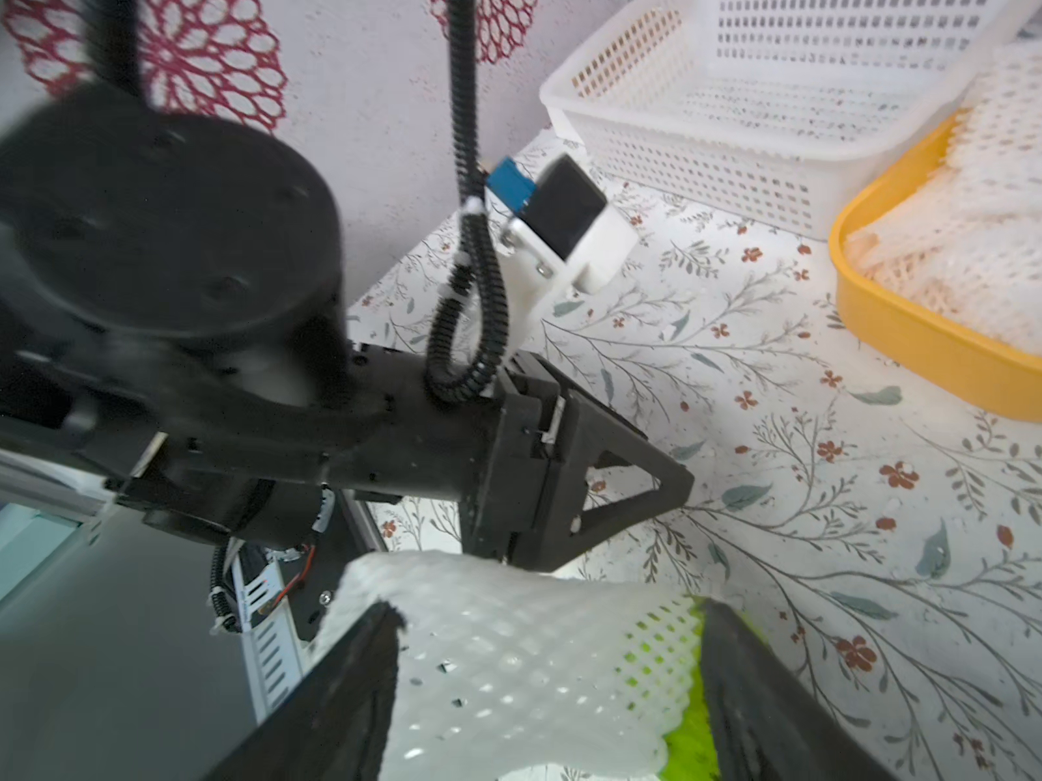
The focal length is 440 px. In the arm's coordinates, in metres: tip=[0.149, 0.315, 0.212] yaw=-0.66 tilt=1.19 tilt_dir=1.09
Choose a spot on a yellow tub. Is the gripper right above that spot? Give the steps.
Yellow tub: at (1021, 386)
Where the gripper would land: (696, 712)
Offset right in the image ≈ 0.190 m
Offset up in the image ≈ 0.119 m
Image right, in the arm's axes = (cos(yaw), sin(yaw)) = (cos(-0.66), sin(-0.66)) = (0.790, -0.613)
Image up, in the arm's axes = (-sin(yaw), cos(yaw)) = (0.613, 0.790)
Move = offset right * image right + offset up * image up = 0.190 * (0.790, -0.613) + 0.119 * (0.613, 0.790) = (0.223, -0.022) m
Target = tip + move = (0.149, 0.315) + (0.223, -0.022) = (0.372, 0.293) m
Length of the move = sqrt(0.223^2 + (-0.022)^2) = 0.224 m
Lined up (within 0.02 m)? 0.224 >= 0.02, so no
